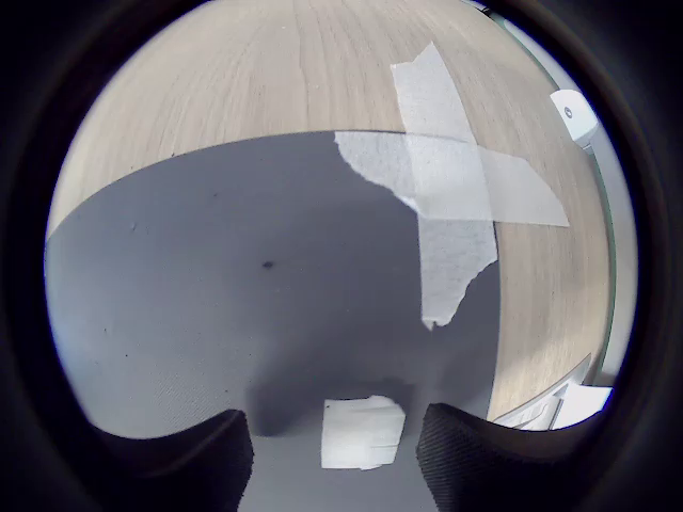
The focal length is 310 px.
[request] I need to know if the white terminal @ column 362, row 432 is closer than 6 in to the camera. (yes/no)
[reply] Yes.
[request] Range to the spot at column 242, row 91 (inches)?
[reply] Approx. 3.4 in.
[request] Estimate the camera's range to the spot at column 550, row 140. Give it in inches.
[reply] Approx. 4.0 in.
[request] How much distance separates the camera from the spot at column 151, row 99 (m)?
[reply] Approx. 0.083 m.
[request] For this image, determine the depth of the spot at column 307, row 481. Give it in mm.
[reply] Approx. 83 mm.
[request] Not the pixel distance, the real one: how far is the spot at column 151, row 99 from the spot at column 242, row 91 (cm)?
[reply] Approx. 6.0 cm.
